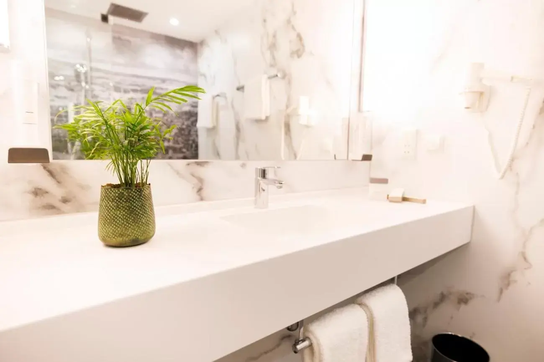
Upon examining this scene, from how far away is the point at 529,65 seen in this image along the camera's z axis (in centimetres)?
106

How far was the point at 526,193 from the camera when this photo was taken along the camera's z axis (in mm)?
1080

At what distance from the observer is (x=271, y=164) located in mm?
1211

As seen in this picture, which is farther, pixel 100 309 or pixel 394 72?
pixel 394 72

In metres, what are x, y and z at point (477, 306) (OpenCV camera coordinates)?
(0.79, 0.48, 1.21)

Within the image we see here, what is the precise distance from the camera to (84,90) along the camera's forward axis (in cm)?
82

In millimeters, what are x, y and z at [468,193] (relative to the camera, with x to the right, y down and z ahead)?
(767, 48, 1218)

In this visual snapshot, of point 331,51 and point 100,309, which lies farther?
point 331,51

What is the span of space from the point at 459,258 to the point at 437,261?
90 mm

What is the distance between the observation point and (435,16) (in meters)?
1.29

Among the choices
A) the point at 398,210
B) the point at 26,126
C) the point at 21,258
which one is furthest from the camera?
the point at 398,210

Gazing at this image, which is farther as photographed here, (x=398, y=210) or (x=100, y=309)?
(x=398, y=210)

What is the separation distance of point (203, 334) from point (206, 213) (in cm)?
53

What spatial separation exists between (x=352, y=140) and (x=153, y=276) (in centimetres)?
120

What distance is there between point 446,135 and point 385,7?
68 cm

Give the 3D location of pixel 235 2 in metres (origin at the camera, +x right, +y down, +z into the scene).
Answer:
(-0.13, -0.63, 1.10)

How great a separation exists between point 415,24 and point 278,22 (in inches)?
23.8

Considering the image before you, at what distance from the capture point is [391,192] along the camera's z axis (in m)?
1.36

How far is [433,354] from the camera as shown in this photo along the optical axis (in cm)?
118

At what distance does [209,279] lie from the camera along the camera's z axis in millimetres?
470

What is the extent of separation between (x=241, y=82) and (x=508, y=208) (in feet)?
3.48

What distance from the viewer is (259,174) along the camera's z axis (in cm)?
109

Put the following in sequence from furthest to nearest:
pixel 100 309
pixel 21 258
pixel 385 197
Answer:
pixel 385 197 > pixel 21 258 > pixel 100 309
